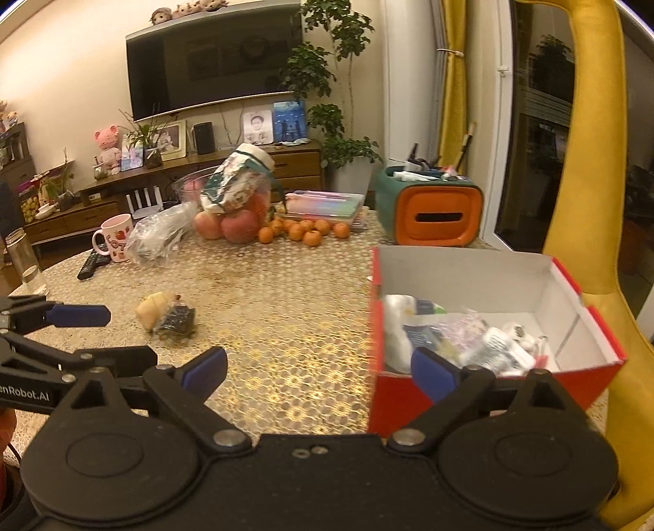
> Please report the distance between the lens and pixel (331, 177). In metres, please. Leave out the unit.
1.706
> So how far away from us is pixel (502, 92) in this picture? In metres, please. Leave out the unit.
1.081
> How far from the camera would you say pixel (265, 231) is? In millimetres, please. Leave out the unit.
622
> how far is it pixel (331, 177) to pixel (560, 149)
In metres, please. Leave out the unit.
1.454
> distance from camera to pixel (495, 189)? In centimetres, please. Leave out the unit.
137.1
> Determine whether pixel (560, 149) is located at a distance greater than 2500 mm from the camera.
no
